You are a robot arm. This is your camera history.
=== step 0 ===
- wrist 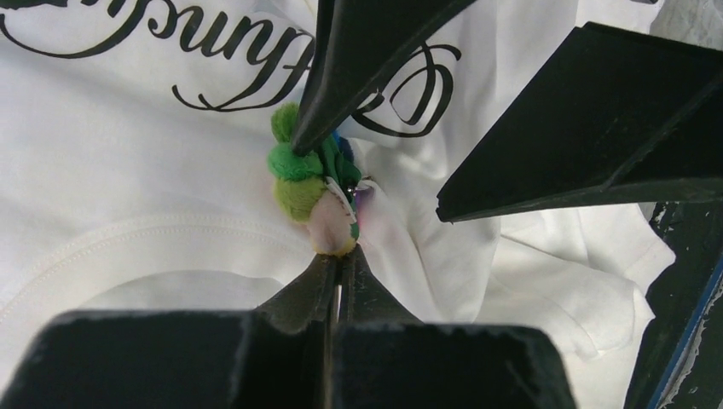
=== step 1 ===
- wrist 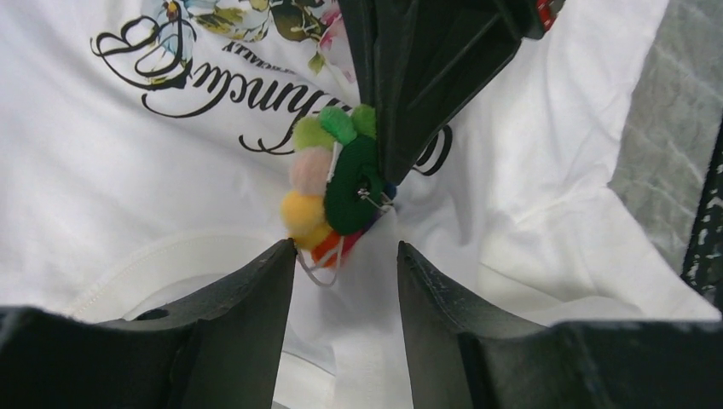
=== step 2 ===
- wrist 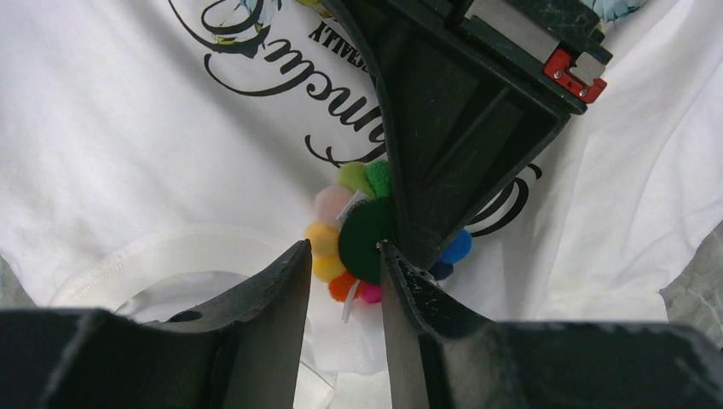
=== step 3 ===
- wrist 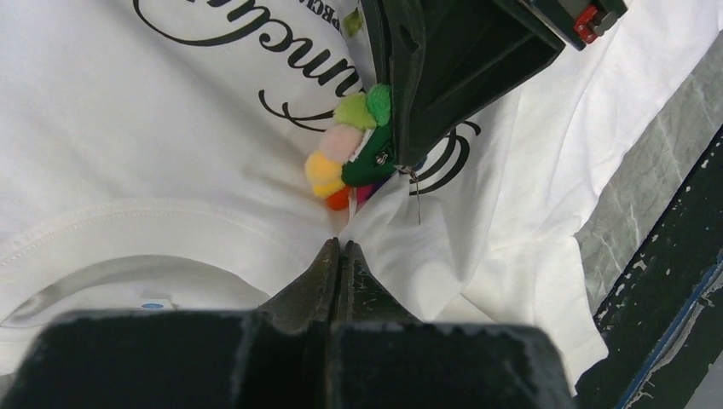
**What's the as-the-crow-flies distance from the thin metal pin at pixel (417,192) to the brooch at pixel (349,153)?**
0.064 meters

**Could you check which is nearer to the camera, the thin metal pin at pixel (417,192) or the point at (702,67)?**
The thin metal pin at pixel (417,192)

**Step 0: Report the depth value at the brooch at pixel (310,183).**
0.110 meters

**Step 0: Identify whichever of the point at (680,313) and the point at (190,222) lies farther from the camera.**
The point at (680,313)

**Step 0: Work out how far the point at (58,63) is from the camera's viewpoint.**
0.142 meters

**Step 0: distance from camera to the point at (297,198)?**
0.109 meters

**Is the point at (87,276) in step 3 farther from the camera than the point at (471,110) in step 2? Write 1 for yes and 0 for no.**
1

